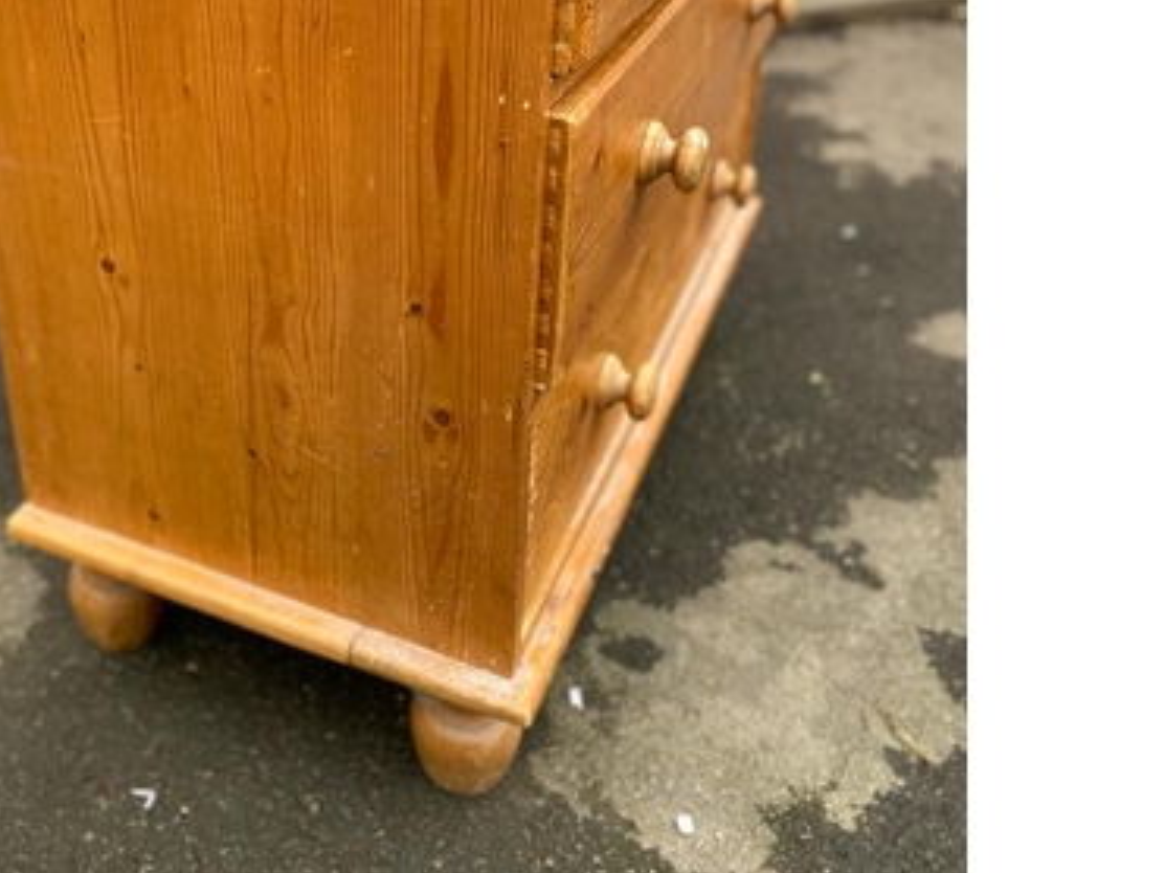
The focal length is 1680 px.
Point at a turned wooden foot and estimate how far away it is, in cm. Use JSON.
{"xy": [463, 745], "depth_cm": 136.5}
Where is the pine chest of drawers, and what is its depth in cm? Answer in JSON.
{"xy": [362, 127], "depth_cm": 117.3}
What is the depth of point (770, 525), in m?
1.716
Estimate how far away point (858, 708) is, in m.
1.500
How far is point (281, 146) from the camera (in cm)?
121.0
